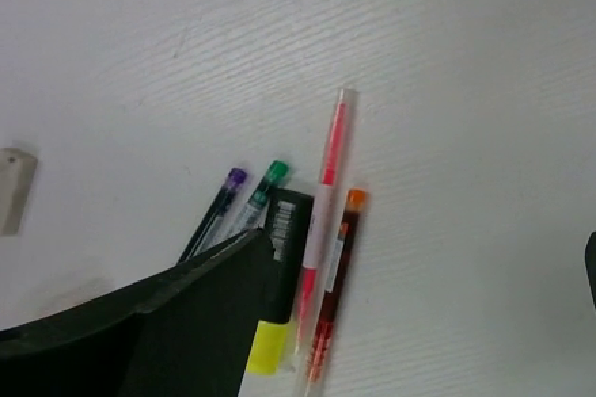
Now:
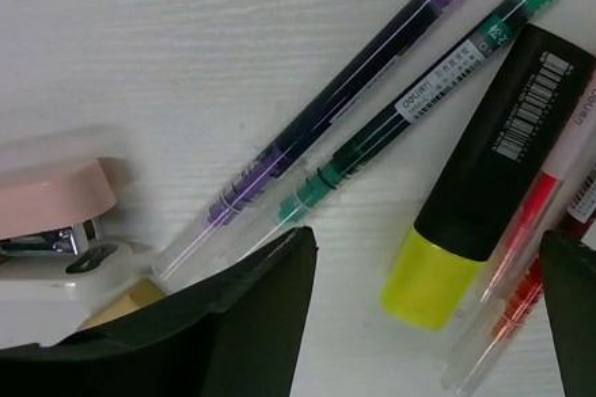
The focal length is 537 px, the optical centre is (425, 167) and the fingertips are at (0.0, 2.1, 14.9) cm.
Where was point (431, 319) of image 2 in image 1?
[262, 366]
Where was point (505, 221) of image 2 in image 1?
[291, 298]
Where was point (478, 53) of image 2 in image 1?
[253, 208]
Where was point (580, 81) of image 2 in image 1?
[307, 213]
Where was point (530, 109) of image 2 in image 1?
[279, 231]
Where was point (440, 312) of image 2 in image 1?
[267, 361]
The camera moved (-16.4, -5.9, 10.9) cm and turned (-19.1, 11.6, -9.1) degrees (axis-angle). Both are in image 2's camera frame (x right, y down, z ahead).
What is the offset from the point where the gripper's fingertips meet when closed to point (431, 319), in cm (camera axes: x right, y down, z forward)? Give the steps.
Same point in image 1: (262, 366)
Lens distortion: small
Corrected for the turn = (262, 366) rotated by (19.1, -11.6, 9.1) degrees = (130, 150)
Disparity in x = 130 - 431 = -301 px
Pixels from centre = 130 - 425 = -295 px
Depth = (focal length · move right - pixels from centre · move ahead) / disparity = (537 · (-16.4) - (-295) · 10.9) / (-301) = (-8806.8 - (-3215.5)) / (-301) = -5591.3 / (-301) = 18.6 cm
Right of the camera = (x - centre x) · depth / focal length = (431 - 425) · 18.6 / 537 = 0.2 cm
Down from the camera = (y - centre y) · depth / focal length = (319 - 167) · 18.6 / 537 = 5.3 cm
From the fingertips = (right, down, depth) - fingertips = (0.2, 5.3, 18.6) - (0.0, 2.1, 14.9) = (0.2, 3.2, 3.7) cm
If I closed now, would that point be between the fingertips? no
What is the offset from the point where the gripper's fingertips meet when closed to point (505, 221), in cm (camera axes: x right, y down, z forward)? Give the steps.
Same point in image 1: (291, 298)
Lens distortion: small
Corrected for the turn = (291, 298) rotated by (19.1, -11.6, 9.1) degrees = (165, 86)
Disparity in x = 165 - 505 = -340 px
Pixels from centre = 165 - 425 = -260 px
Depth = (focal length · move right - pixels from centre · move ahead) / disparity = (537 · (-16.4) - (-260) · 10.9) / (-340) = (-8806.8 - (-2834)) / (-340) = -5972.8 / (-340) = 17.6 cm
Right of the camera = (x - centre x) · depth / focal length = (505 - 425) · 17.6 / 537 = 2.6 cm
Down from the camera = (y - centre y) · depth / focal length = (221 - 167) · 17.6 / 537 = 1.8 cm
From the fingertips = (right, down, depth) - fingertips = (2.6, 1.8, 17.6) - (0.0, 2.1, 14.9) = (2.6, -0.3, 2.7) cm
If I closed now, would that point be between the fingertips? no
